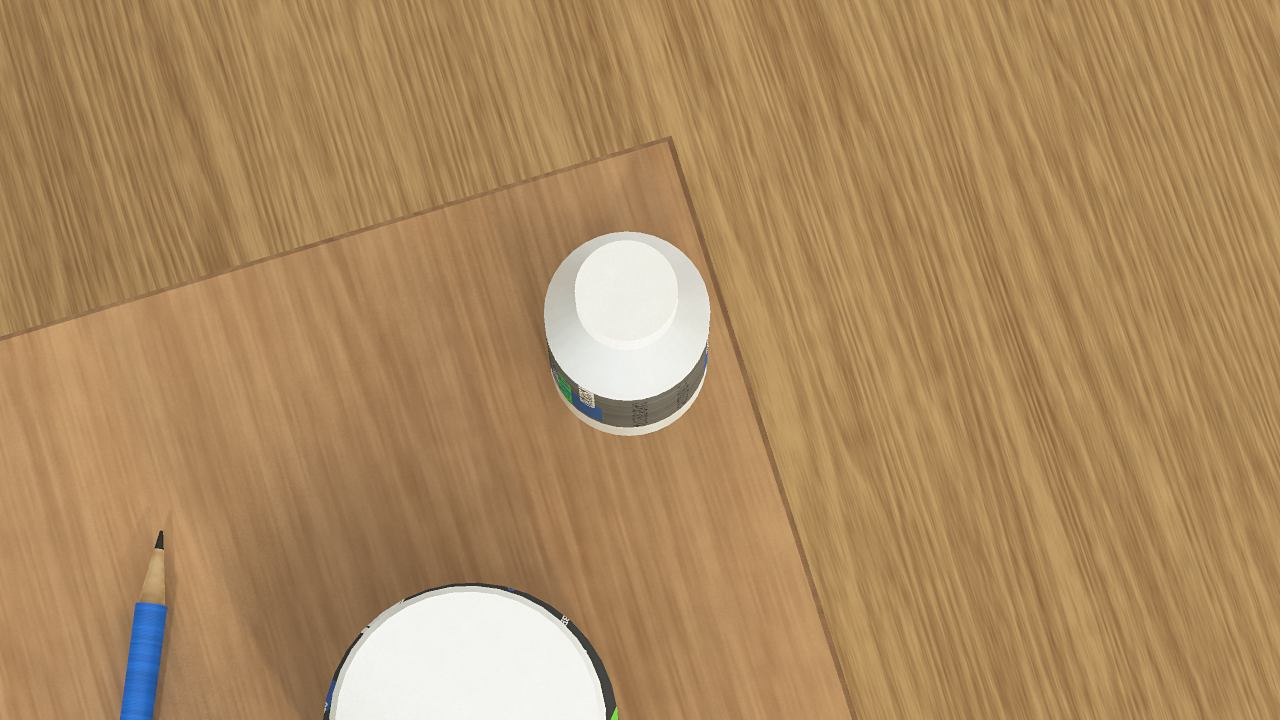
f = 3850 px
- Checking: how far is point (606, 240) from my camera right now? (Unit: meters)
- From where the picture was taken, point (606, 240) is about 1.15 metres away.
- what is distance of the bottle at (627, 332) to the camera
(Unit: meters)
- Along the camera's viewing axis, the bottle at (627, 332) is 1.12 metres out.
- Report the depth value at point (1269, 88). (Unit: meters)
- From the viewpoint of this photo, point (1269, 88) is 2.09 metres away.
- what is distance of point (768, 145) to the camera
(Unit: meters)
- The image puts point (768, 145) at a depth of 2.08 metres.
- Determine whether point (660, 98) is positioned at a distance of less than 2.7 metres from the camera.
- yes
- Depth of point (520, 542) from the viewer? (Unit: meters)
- As far as I can tell, point (520, 542) is 1.21 metres from the camera.
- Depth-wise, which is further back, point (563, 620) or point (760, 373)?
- Between point (563, 620) and point (760, 373), the object deeper in the scene is point (760, 373).
